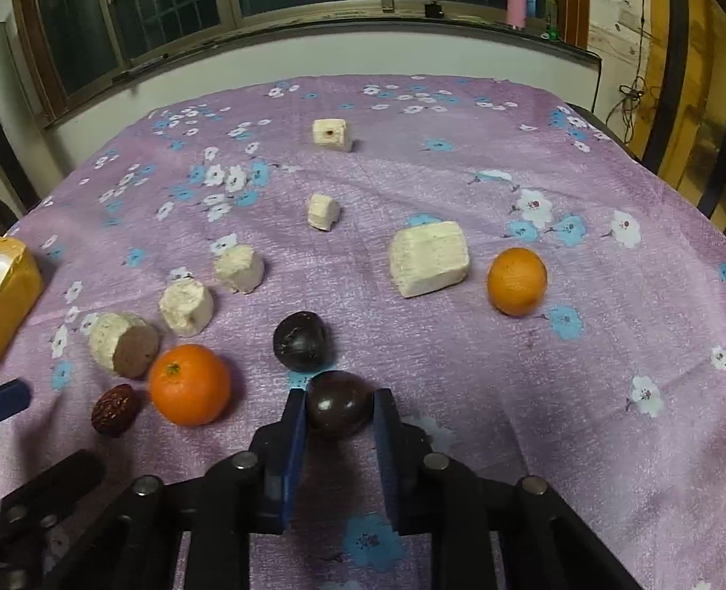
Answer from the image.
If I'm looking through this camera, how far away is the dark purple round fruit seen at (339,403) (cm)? That's 10cm.
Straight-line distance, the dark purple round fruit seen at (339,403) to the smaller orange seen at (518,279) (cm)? Looks like 9cm.
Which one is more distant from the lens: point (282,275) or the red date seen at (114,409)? The farther one is point (282,275).
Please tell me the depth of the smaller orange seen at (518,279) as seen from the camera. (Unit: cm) It's roughly 13cm from the lens.
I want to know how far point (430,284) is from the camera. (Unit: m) Looks like 0.15m.
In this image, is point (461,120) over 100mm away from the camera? Yep.
